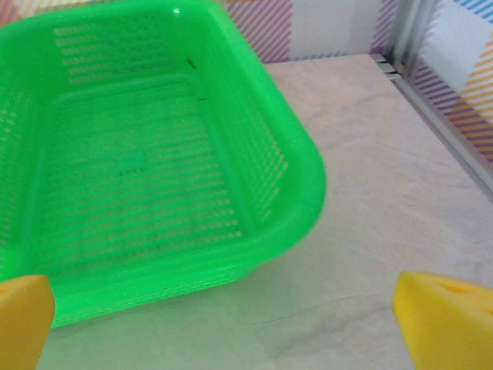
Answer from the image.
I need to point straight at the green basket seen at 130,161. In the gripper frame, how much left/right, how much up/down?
left by 90 mm, down by 81 mm
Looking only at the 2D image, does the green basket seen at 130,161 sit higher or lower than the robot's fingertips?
higher
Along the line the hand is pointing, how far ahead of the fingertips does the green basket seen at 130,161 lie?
245 mm
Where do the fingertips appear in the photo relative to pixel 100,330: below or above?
above
